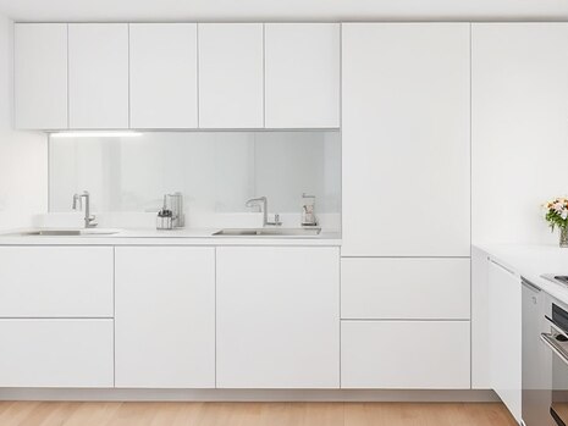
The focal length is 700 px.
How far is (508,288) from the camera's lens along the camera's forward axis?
11.2 feet

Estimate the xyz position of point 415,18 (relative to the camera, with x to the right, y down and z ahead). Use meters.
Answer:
(0.77, -1.13, 4.07)

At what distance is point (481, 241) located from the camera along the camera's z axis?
3.97m

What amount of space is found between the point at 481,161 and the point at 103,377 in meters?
2.48

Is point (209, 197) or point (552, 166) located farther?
point (209, 197)

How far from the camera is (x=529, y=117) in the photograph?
156 inches

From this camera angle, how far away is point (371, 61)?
156 inches

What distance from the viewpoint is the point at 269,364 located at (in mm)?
3992

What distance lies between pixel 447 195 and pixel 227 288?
4.44 ft

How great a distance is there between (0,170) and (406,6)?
2.51m

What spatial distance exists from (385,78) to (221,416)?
2.09 meters

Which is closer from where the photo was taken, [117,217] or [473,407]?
[473,407]

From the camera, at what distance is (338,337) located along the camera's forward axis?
157 inches

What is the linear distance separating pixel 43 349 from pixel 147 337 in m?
0.59

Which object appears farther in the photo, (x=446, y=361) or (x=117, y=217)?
(x=117, y=217)

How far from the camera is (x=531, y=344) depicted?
3.00 m

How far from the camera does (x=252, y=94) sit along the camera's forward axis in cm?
418

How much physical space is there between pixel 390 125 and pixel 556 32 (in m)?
1.07

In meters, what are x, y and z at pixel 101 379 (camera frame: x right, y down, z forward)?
(-1.03, 0.94, 4.04)

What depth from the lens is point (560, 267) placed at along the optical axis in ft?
9.85

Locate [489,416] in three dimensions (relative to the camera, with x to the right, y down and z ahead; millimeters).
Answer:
(1118, 1112, 3807)
